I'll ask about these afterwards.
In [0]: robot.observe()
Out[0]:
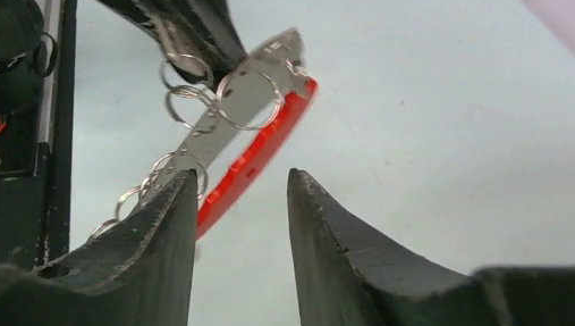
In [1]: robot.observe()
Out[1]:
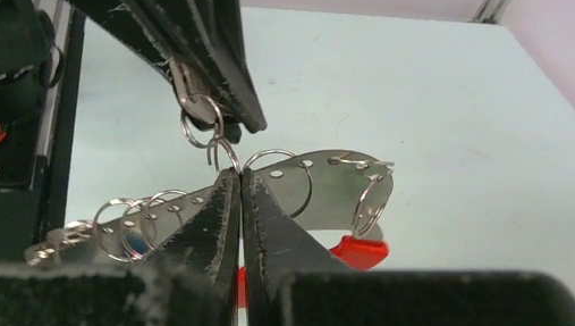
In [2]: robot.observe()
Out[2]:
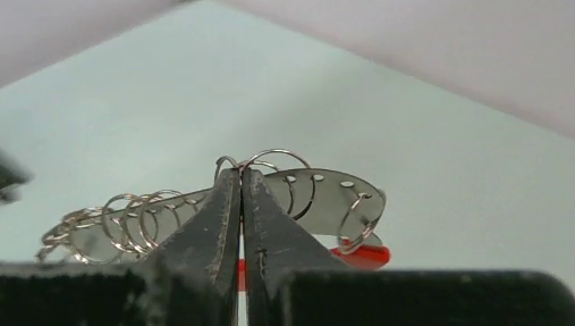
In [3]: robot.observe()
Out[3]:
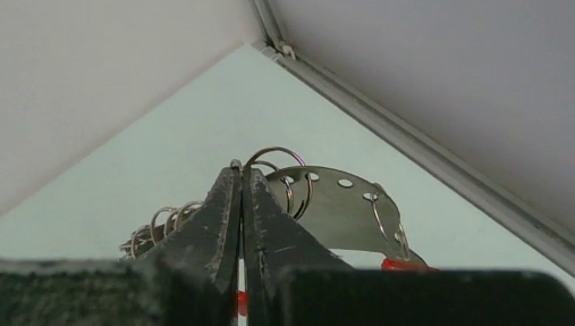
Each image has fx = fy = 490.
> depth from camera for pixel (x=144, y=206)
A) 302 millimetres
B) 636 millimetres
B)
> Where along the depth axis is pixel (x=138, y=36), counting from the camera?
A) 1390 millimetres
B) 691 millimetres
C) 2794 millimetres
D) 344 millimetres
B)
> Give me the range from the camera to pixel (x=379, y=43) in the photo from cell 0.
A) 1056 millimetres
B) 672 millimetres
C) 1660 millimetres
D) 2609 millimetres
B)
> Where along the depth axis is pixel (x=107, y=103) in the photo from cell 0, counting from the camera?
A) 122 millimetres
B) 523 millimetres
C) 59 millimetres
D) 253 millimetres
B)
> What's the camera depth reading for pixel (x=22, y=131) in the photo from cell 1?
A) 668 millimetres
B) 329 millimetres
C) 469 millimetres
C)
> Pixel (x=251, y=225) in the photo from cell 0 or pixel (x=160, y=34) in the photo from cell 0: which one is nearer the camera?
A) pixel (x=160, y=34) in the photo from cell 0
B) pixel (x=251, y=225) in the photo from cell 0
A)
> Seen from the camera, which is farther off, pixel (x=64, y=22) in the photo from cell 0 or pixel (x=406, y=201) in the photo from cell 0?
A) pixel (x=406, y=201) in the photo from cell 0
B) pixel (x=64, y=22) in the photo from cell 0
B)
